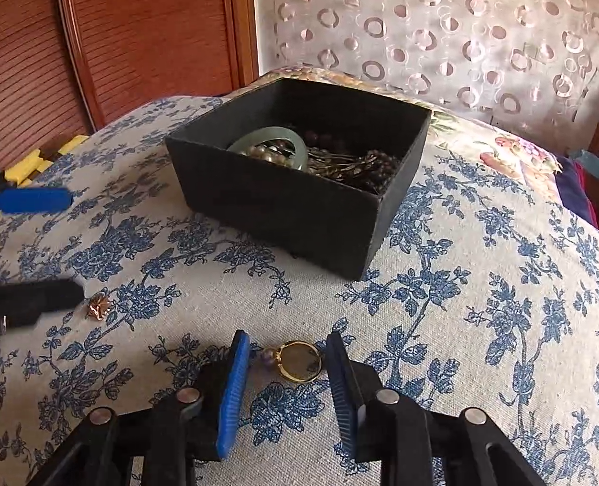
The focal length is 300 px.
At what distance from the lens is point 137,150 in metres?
0.268

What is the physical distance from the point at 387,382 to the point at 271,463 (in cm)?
6.1

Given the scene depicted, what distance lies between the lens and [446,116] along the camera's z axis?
102.5cm

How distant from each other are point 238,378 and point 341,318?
65 mm

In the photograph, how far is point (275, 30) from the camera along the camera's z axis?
1.792 m

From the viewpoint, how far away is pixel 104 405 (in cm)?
10.2

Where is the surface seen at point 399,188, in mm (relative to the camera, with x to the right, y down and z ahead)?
(53, -29, 148)

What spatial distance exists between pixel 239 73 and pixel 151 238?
4.319ft

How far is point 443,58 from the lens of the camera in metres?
1.439

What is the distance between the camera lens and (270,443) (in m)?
0.098

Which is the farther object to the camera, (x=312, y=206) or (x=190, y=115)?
(x=190, y=115)

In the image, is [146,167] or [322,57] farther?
[322,57]

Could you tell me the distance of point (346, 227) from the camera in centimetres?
12.9

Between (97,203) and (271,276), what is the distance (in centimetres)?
17.5

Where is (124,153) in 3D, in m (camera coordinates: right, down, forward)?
(-0.187, -0.101, 0.267)

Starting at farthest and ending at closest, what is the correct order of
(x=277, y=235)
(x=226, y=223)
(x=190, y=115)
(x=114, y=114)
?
(x=114, y=114) → (x=190, y=115) → (x=226, y=223) → (x=277, y=235)

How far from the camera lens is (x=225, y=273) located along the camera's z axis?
15.7cm

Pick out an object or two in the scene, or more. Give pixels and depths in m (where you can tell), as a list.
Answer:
- gold ring [299,359]
- blue-flowered bedspread [504,327]: 0.130 m
